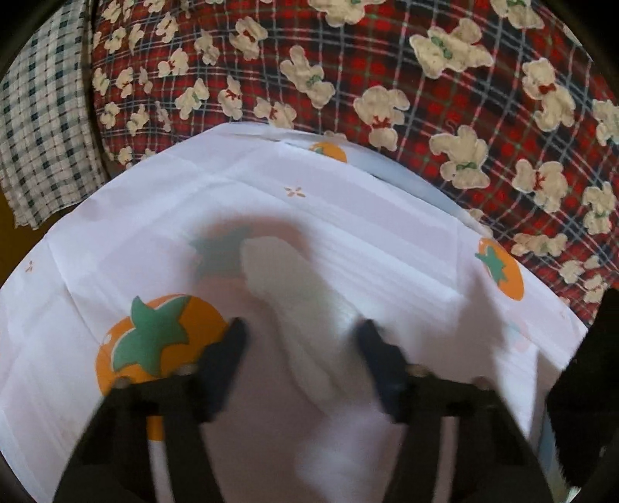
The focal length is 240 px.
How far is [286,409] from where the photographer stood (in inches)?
3.96

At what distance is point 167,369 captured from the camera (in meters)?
0.101

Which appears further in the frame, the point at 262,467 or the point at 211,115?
the point at 211,115

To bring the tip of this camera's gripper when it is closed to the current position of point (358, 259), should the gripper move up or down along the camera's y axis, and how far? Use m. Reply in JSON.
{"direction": "up", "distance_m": 0.039}

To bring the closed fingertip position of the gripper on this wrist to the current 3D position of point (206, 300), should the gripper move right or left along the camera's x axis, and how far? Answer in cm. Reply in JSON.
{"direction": "left", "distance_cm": 5.7}

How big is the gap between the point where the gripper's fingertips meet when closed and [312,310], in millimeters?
11

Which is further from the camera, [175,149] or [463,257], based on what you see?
[175,149]

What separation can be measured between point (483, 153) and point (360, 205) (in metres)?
0.145

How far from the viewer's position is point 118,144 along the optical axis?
1.344 feet

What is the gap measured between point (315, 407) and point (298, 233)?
0.122 meters

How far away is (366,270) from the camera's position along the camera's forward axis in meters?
0.166

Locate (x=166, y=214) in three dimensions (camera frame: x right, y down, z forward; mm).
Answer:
(-114, -42, 171)

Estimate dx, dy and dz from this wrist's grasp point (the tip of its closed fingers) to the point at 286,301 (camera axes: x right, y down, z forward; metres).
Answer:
(-0.009, -0.014, 0.007)

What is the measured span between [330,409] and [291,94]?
318 millimetres

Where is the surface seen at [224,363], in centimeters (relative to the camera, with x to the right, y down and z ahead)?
(-3.0, 3.8, 8.3)

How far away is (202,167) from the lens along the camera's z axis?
0.220 m

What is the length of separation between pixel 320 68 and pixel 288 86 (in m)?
0.056

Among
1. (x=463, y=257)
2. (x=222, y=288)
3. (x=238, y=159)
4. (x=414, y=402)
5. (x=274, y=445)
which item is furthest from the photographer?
(x=238, y=159)

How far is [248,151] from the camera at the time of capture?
0.252 m

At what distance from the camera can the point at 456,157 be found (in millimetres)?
186

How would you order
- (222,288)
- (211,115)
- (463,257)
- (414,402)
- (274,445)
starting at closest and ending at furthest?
1. (414,402)
2. (274,445)
3. (222,288)
4. (463,257)
5. (211,115)

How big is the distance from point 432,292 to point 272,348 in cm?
12.6

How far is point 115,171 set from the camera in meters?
0.472

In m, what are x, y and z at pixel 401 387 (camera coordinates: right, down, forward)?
(0.035, 0.044, 0.071)

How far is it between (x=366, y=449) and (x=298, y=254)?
129 millimetres

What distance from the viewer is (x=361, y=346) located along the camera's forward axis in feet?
0.336

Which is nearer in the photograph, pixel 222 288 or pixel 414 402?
pixel 414 402
